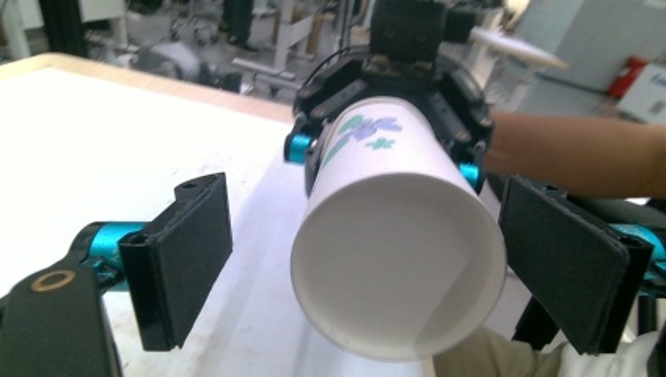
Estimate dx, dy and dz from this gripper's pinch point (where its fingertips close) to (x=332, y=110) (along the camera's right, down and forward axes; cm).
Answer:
(-1.0, -5.1, 8.0)

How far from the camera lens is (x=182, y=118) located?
447mm

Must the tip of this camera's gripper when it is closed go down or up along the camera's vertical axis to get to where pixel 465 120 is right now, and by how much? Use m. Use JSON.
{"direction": "up", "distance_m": 0.048}

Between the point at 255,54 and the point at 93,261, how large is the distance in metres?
3.17

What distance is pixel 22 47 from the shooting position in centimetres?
172.5

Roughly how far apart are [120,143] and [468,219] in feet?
1.31

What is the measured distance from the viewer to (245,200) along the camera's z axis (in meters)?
0.34

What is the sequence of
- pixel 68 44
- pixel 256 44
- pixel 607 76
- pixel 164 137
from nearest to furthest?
pixel 164 137, pixel 68 44, pixel 256 44, pixel 607 76

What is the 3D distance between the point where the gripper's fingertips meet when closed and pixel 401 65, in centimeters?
13.3

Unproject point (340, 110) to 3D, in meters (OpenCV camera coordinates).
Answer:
(0.004, -0.045, 0.197)

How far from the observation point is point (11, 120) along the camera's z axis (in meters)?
0.36

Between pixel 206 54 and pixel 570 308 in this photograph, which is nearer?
pixel 570 308

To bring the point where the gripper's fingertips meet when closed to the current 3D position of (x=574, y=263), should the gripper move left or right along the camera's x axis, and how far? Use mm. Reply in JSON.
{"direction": "right", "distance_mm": 43}

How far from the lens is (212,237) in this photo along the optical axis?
9.3 cm

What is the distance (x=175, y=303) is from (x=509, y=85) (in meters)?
3.73

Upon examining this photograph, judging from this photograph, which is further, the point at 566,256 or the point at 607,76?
the point at 607,76

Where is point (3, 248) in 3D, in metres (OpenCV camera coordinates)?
(-0.228, 0.042, 0.235)

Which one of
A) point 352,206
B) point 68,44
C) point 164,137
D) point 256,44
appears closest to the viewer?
point 352,206

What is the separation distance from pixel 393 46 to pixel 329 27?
10.790ft

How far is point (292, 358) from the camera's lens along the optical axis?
21.9 centimetres

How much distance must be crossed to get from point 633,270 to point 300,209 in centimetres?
29.7

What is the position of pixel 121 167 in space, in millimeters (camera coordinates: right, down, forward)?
(-210, -21, 336)

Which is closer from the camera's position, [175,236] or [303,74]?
[175,236]

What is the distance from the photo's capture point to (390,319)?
0.08 m

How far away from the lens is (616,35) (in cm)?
399.4

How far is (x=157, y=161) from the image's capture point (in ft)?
1.18

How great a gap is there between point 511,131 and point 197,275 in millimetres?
339
